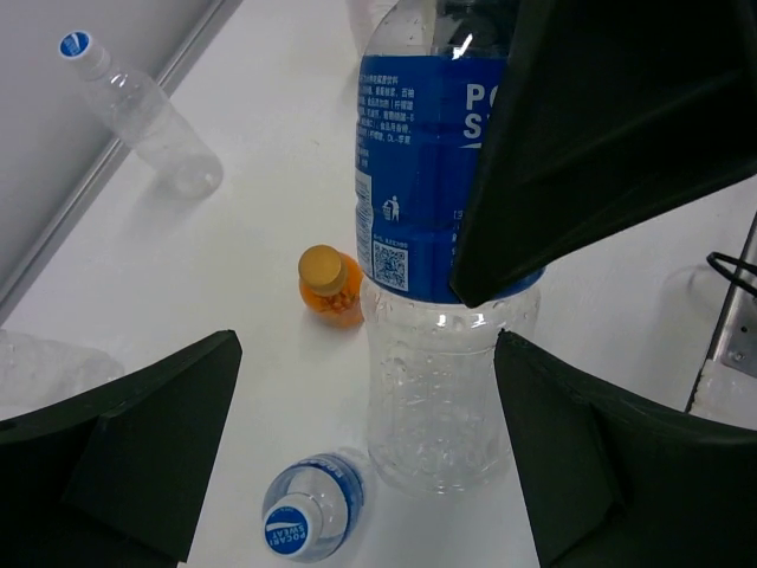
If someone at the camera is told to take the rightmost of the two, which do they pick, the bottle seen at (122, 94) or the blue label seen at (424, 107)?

The blue label

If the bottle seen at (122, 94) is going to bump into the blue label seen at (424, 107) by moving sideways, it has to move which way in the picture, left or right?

Right

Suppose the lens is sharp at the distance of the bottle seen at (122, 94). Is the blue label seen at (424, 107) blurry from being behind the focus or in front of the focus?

In front of the focus

